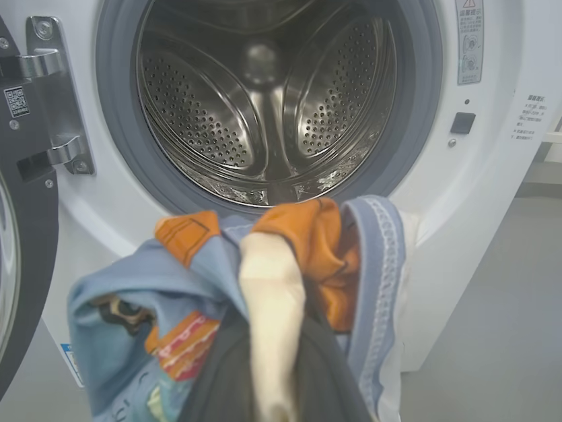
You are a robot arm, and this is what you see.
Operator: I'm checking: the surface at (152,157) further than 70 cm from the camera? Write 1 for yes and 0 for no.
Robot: 0
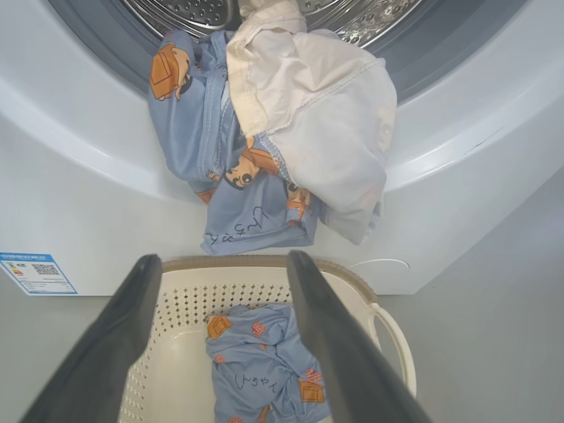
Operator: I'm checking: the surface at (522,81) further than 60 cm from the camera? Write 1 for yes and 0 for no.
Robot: 0
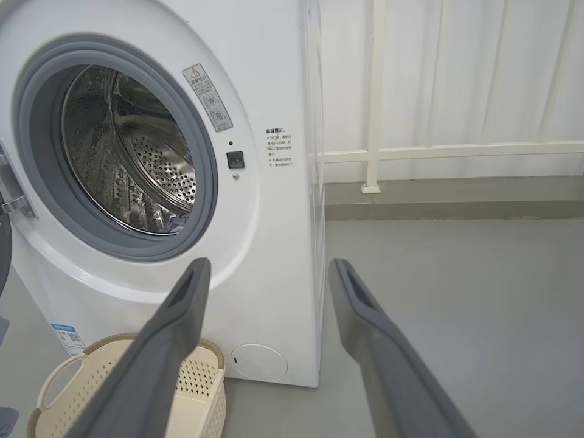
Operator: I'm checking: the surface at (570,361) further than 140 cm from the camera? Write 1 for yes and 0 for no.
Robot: 0
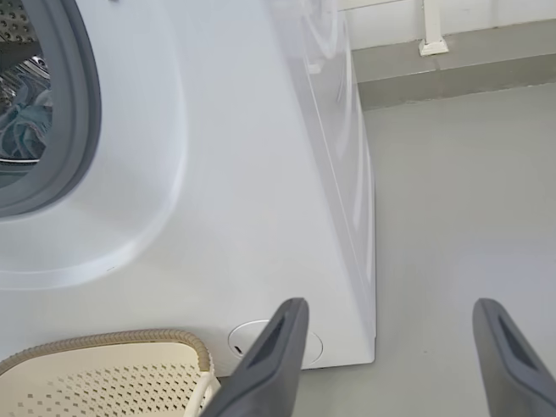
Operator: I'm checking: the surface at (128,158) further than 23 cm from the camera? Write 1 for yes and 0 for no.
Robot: 1
